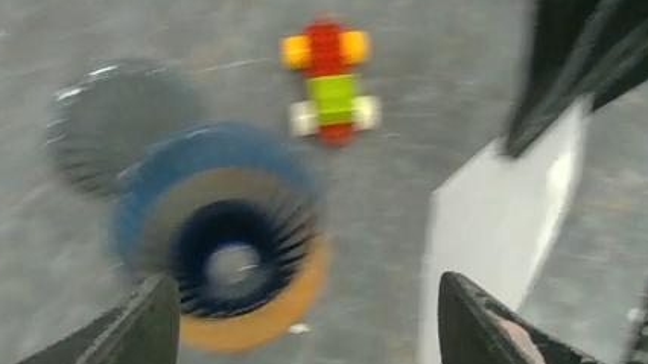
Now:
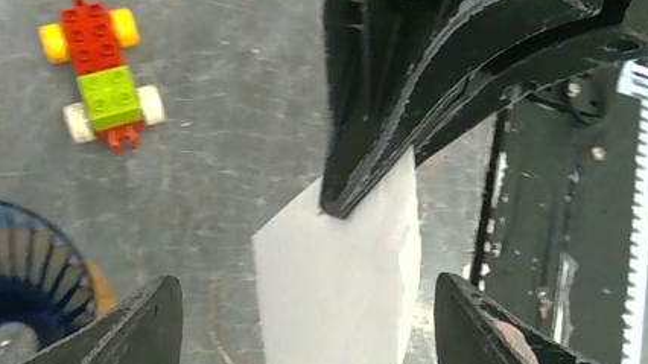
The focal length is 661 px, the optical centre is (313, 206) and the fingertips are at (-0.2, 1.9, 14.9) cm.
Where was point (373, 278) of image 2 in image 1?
[531, 207]
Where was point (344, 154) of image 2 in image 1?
[529, 101]
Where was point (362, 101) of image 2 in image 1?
[552, 55]
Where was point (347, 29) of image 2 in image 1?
[555, 0]
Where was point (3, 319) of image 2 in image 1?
[236, 239]
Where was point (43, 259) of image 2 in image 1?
[277, 198]
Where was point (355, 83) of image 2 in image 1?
[550, 42]
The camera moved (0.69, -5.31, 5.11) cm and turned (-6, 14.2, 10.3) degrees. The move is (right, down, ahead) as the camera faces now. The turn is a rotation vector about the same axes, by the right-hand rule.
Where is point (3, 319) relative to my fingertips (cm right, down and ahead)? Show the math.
Match in image 1: (236, 239)
Lens distortion: small
Corrected for the turn = (236, 239) rotated by (6, -14.2, -10.3) degrees = (64, 199)
Shift in y = 199 - 319 = -120 px
Pixels from centre = 199 - 206 = -7 px
Depth = (focal length × move down - pixels from centre × move ahead) / shift = (661 × (-5.31) - (-7) × 5.11) / (-120) = (-3509.91 - (-35.77)) / (-120) = -3474.14 / (-120) = 29.0 cm
Right of the camera = (x - centre x) × depth / focal length = (3 - 313) × 29.0 / 661 = -13.6 cm
Down from the camera = (y - centre y) × depth / focal length = (319 - 206) × 29.0 / 661 = 5.0 cm
From the fingertips = (right, down, depth) - fingertips = (-13.6, 5.0, 29.0) - (-0.2, 1.9, 14.9) = (-13.4, 3.1, 14.1) cm
Would closing now pinch that exact spot? no
